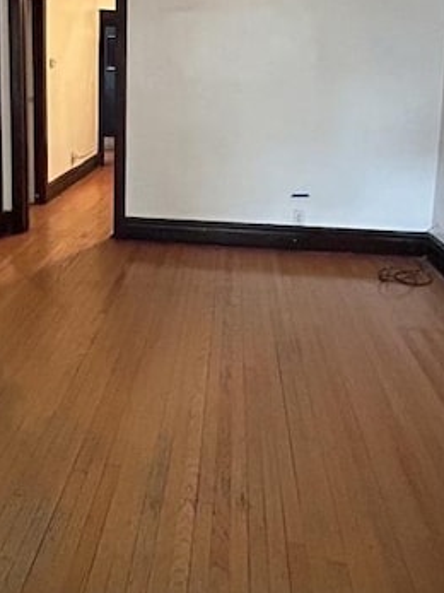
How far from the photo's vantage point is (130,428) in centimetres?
246

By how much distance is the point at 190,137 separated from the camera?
4422 mm

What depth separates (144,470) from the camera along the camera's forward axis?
224 cm

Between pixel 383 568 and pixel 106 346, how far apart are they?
1.53m

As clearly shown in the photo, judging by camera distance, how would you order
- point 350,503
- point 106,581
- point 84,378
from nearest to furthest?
point 106,581
point 350,503
point 84,378

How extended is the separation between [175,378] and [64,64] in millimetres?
4101

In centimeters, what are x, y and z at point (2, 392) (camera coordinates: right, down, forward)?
(-91, 38, 261)

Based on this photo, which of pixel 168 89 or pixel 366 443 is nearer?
pixel 366 443

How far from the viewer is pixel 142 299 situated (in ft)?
11.9

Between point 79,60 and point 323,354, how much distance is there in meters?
4.54

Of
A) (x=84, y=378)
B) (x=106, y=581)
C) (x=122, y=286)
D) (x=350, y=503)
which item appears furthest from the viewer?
(x=122, y=286)

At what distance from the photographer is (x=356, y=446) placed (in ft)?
8.13

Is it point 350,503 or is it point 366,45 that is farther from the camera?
point 366,45

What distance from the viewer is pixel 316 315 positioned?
11.7 feet

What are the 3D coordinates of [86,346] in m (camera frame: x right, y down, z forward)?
(-0.66, 0.22, 3.05)

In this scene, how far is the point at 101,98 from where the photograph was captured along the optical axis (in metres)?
7.97

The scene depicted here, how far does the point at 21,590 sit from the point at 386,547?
1004mm

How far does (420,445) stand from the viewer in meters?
2.54

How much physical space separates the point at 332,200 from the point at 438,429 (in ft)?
7.26

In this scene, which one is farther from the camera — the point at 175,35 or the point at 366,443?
the point at 175,35

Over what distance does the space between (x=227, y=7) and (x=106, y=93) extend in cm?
462

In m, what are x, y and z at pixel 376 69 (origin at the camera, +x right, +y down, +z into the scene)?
(1.04, -1.55, 4.20)

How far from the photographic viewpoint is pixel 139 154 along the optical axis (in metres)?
4.49
